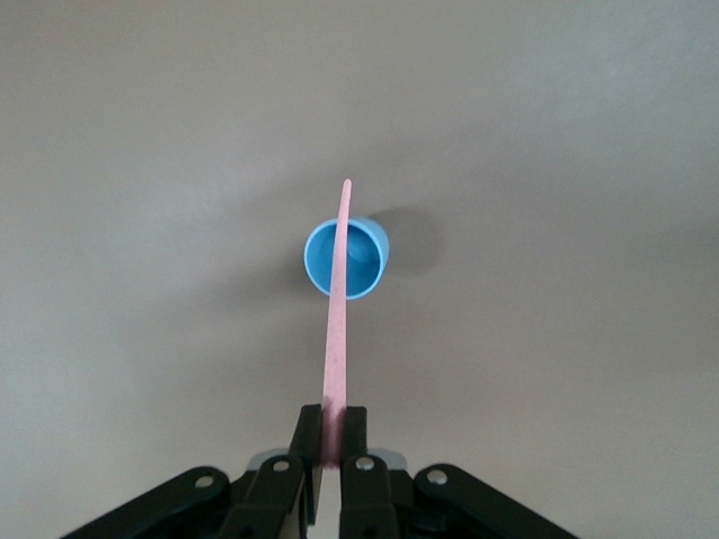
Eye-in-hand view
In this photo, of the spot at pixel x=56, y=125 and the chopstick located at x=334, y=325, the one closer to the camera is the chopstick located at x=334, y=325.
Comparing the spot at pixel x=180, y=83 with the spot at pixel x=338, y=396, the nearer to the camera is the spot at pixel x=338, y=396.
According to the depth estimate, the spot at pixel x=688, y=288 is forty-five centimetres from the camera.
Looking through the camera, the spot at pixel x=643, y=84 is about forty-two centimetres away.
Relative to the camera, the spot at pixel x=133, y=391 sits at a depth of sixty-five centimetres.
